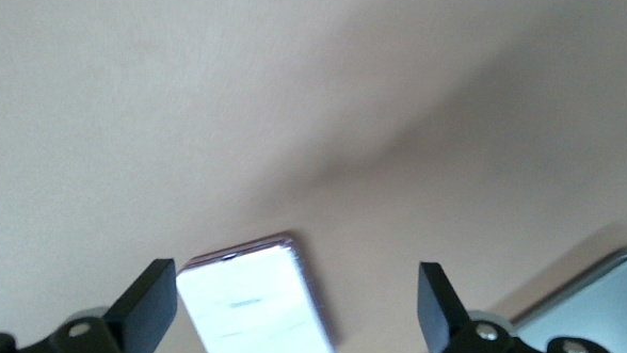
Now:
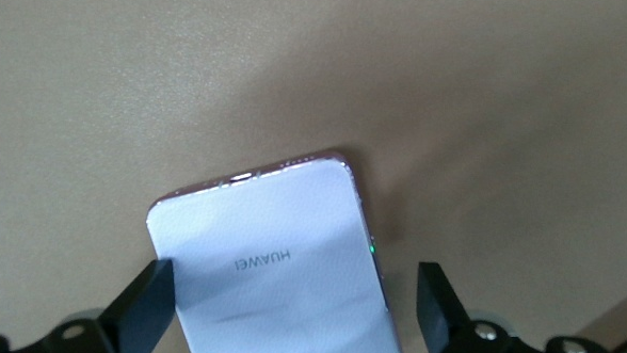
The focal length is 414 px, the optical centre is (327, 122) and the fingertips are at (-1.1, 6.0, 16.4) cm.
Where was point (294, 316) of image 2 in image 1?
[265, 333]
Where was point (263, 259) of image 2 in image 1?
[245, 302]
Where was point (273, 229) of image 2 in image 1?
[249, 287]
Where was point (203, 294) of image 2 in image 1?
[211, 324]
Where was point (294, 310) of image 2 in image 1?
[265, 330]
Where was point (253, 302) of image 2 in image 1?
[241, 326]
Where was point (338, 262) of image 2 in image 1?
[288, 303]
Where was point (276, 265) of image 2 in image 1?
[253, 305]
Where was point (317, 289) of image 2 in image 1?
[277, 318]
